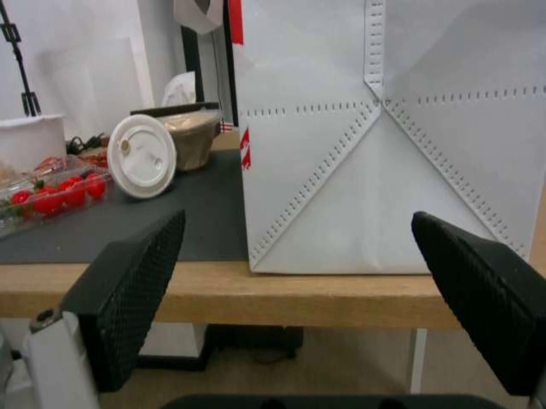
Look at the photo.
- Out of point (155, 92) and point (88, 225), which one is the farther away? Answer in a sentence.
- The more distant is point (155, 92).
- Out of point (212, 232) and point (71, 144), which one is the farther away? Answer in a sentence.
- The more distant is point (71, 144).
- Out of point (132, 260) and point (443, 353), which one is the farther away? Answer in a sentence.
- The more distant is point (443, 353).
